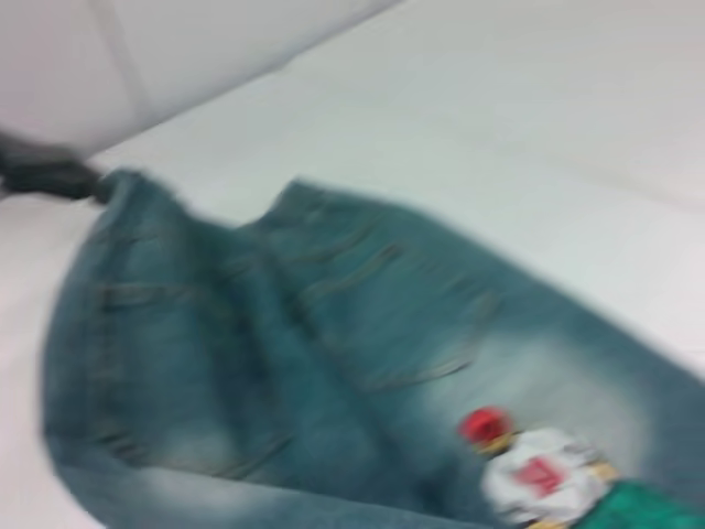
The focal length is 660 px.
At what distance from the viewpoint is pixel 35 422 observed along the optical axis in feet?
1.59

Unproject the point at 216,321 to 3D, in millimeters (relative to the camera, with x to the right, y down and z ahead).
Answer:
(-107, 41, 498)

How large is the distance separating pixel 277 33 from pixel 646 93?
0.50 meters

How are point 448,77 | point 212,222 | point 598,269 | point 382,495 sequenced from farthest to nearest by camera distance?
point 448,77 → point 212,222 → point 598,269 → point 382,495

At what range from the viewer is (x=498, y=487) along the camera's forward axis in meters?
0.35

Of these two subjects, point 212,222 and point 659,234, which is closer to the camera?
point 659,234

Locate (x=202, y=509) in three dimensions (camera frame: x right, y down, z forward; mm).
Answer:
(-89, 137, 379)

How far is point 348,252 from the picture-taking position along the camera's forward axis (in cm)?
54.1

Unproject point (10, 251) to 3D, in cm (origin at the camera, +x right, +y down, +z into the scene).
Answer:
(-36.5, -1.5, 70.5)

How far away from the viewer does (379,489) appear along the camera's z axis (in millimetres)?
367

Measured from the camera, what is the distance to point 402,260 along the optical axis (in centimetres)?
51.9

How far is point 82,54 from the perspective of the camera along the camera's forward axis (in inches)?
31.21

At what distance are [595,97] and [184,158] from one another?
45.4 cm

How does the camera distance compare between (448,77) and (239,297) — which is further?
(448,77)

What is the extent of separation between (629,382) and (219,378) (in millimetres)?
259

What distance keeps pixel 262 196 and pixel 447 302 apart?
0.27m

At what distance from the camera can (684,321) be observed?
0.41m

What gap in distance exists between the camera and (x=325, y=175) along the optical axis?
669 mm

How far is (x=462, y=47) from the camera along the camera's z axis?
2.725ft

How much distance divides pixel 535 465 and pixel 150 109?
700 mm

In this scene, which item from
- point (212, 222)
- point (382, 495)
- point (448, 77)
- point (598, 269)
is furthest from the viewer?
point (448, 77)

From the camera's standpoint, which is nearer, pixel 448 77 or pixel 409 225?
pixel 409 225

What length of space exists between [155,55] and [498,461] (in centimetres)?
68.6
